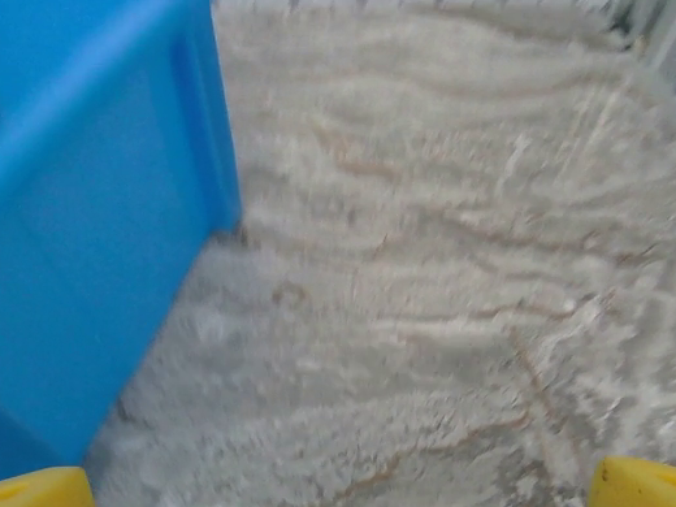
Query: Does the blue bin located at <76, 193> lie left or right of the jaws?
Result: Left.
Query: What is the projected distance from the fingertips to the blue bin located at <76, 193> along the approach direction?
Result: About 6.8 cm.
Query: Measure how far the blue bin located at <76, 193> sits above or below the gripper's centerline in the wrist view.
Result: 3.8 cm up.
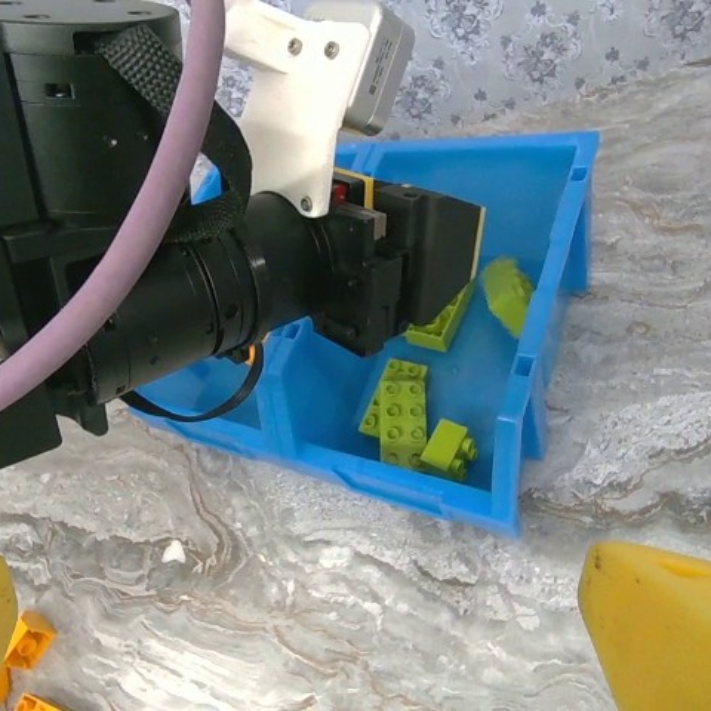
Query: Does the green brick located at <402, 399> lie left or right of the jaws?
Result: Right.
Query: What is the projected distance from the fingertips to the blue bin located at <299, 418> along the approach direction?
Result: About 25.8 cm.
